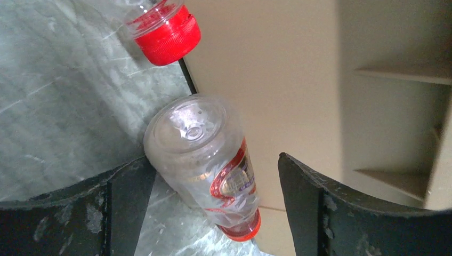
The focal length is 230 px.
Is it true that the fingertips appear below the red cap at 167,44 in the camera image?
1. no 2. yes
2
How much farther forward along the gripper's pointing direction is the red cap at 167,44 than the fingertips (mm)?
19 mm
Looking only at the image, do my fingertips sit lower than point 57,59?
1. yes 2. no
1
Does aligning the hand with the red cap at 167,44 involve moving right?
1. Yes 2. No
2
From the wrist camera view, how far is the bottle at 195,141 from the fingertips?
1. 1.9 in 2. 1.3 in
2
